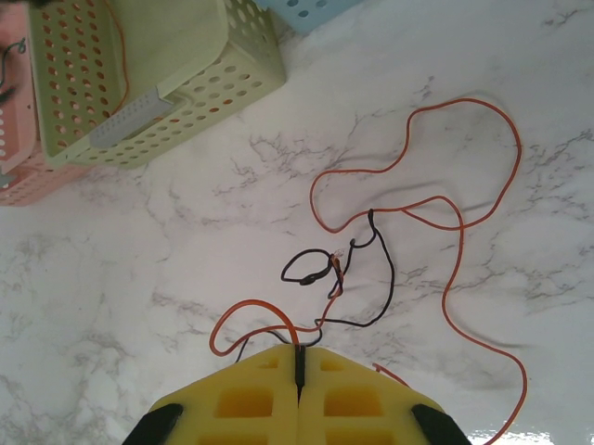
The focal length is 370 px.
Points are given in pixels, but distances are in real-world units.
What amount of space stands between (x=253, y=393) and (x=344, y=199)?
20.1 cm

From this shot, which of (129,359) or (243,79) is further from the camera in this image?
(129,359)

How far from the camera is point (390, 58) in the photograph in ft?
0.82

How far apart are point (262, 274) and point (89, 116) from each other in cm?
23.4

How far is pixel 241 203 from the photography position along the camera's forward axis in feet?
1.01

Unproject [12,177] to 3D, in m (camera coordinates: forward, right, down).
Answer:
(0.357, -0.280, -0.047)

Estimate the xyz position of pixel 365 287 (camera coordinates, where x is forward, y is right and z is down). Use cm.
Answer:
(25.1, 4.7, 4.3)

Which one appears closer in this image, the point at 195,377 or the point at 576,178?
the point at 576,178

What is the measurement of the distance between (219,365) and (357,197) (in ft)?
0.60

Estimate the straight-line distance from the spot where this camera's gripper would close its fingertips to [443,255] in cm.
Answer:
16.3

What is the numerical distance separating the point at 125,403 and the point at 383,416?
15.37 inches

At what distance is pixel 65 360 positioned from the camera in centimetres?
42.5

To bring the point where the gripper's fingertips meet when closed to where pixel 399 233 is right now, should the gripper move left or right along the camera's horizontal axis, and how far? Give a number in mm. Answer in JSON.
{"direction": "right", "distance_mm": 67}

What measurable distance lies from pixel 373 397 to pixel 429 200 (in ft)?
0.60

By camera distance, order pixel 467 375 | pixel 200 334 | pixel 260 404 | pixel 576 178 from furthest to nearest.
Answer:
1. pixel 200 334
2. pixel 467 375
3. pixel 576 178
4. pixel 260 404

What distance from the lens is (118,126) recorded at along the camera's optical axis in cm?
26.1

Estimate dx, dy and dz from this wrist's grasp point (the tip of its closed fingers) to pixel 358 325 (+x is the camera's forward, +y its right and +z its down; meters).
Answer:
(0.158, 0.042, 0.034)

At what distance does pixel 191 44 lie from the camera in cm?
34.0

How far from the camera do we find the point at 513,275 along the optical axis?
20.8 cm

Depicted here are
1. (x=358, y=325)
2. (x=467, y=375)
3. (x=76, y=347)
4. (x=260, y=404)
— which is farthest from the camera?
(x=76, y=347)

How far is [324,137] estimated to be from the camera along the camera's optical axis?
0.891 feet

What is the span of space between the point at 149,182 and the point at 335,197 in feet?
0.67

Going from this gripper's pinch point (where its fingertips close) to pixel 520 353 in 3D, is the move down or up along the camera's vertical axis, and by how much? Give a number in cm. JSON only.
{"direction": "down", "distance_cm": 3.7}

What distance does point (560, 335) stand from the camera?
19.6cm

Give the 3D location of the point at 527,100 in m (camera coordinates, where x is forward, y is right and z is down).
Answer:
(0.209, 0.132, -0.072)

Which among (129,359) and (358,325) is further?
(129,359)

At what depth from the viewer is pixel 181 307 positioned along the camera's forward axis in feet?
1.10
